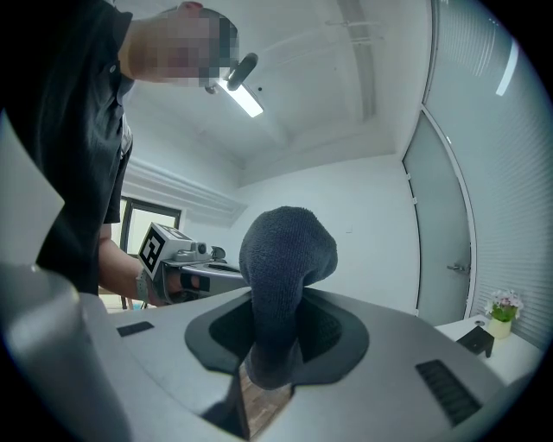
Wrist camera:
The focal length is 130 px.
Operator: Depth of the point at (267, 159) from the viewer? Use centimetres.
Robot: Its depth is about 261.1 centimetres.
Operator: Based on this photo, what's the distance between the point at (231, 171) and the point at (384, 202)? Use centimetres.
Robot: About 287.3 centimetres apart.
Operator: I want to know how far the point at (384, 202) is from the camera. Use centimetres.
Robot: Estimated at 140.0 centimetres.
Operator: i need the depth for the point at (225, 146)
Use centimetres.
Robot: Looks like 244.4 centimetres.
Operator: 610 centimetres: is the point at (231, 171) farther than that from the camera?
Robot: no
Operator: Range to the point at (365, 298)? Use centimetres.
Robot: Approximately 130.9 centimetres.
